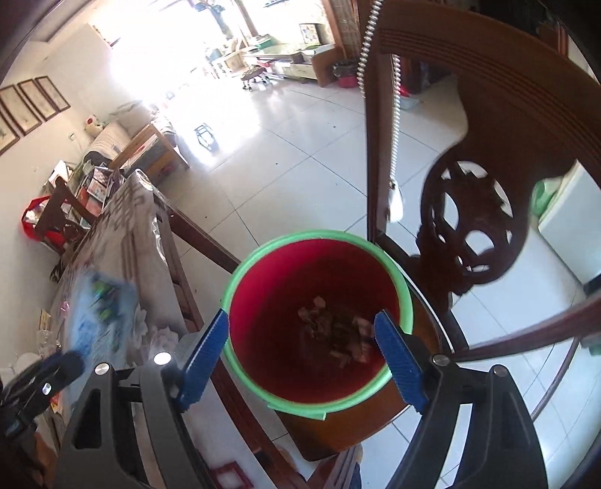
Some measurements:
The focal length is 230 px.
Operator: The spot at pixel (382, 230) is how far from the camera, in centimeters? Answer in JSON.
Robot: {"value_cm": 48.3}
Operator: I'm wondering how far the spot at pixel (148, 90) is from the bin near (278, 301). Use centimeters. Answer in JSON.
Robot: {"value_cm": 450.5}
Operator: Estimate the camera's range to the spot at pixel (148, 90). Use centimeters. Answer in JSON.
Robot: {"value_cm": 260.9}
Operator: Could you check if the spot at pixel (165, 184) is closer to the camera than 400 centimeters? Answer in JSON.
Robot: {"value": true}
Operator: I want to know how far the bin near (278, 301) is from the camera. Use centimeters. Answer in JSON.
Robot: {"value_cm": 43.0}
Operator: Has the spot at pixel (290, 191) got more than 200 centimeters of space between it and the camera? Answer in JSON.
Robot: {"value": false}
